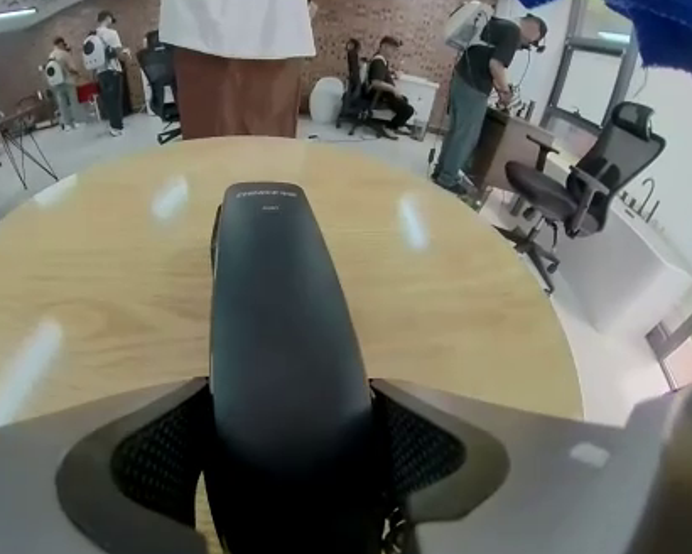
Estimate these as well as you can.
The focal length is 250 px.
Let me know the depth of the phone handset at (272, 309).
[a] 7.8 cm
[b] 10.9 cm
b
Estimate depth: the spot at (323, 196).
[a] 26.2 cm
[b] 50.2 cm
a
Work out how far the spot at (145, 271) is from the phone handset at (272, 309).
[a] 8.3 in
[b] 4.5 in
b
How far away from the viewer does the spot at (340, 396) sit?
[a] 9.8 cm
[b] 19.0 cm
a
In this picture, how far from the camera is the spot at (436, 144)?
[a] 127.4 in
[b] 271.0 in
a
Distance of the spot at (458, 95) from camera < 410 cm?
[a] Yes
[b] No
a
